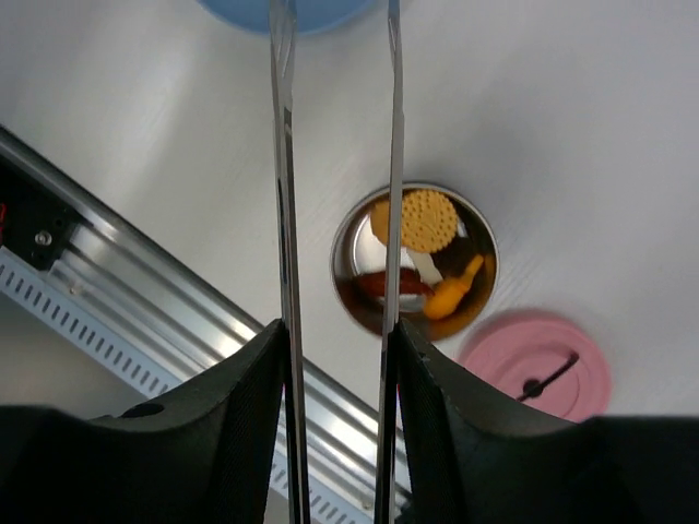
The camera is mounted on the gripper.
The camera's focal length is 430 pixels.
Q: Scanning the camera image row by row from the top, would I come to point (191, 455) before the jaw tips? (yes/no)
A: No.
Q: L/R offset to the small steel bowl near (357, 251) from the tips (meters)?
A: Right by 0.011 meters.
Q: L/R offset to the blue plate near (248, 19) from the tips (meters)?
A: Left by 0.072 meters.
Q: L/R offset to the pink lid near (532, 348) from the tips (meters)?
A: Right by 0.155 meters.
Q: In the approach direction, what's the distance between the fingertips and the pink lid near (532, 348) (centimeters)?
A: 9.2 centimeters.
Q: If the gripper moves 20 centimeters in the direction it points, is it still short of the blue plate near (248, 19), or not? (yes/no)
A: Yes.
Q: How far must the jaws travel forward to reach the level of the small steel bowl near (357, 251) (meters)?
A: 0.157 meters.
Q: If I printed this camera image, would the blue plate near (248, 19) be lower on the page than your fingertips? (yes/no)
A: No.
